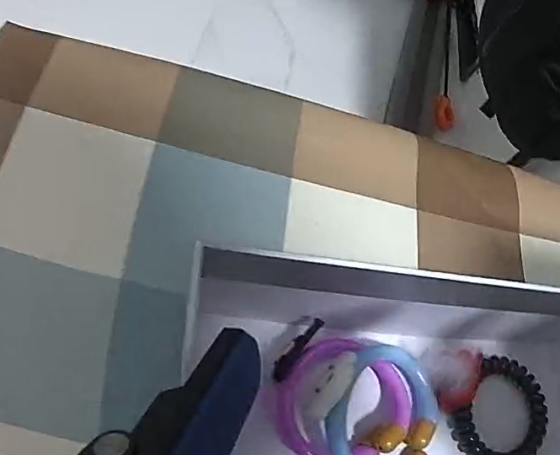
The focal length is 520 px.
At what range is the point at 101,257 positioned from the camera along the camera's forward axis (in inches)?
7.71

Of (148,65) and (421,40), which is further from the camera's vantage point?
(421,40)

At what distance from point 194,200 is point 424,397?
4.86 inches

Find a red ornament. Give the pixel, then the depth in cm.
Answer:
[459,379], 19.8 cm

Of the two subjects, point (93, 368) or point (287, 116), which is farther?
point (287, 116)

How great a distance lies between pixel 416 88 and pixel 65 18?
2.021ft

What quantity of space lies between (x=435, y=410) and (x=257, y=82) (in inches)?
27.03

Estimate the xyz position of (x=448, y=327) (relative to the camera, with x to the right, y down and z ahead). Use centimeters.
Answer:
(6.7, 4.1, 20.1)

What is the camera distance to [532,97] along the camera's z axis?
0.449 metres

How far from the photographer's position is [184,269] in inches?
8.04

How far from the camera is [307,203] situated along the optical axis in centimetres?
23.3

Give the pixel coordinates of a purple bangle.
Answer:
(295,430)

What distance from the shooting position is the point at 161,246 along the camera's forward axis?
0.205 m

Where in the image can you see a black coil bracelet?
(501,421)

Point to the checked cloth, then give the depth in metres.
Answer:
(76, 223), 0.197 metres

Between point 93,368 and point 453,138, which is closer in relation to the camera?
point 93,368

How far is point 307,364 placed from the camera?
0.186 m

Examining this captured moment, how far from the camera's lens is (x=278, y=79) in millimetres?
819

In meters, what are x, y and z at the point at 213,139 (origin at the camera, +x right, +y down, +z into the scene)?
(-0.031, -0.039, 0.232)

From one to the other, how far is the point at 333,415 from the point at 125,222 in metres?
0.109

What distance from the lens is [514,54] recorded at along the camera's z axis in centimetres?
45.9
